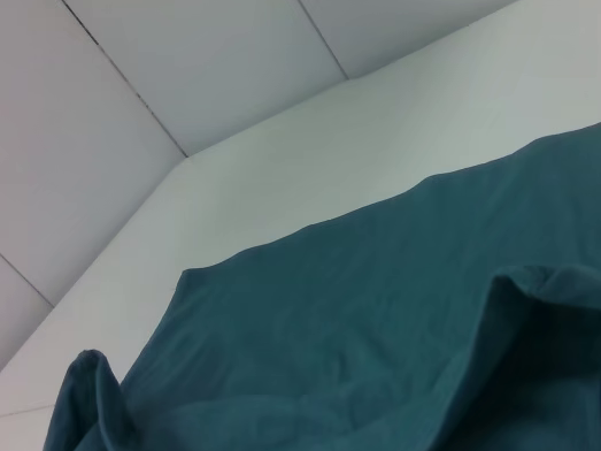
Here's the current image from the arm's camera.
Pixel (414, 105) is at a depth of 82.5 cm.
Seen from the camera, pixel (107, 289) lies at a depth of 96.5 cm.
The front-to-back separation from pixel (32, 430) back to pixel (35, 310) is 33.1 cm.
The depth of pixel (199, 185) is 110.9 cm.
The distance between the lens and pixel (367, 83) is 101.1 cm.
Measured in 3D, the distance from pixel (414, 105) to pixel (32, 430) is 55.0 cm.
In camera coordinates, pixel (468, 400) has a depth of 37.0 cm.
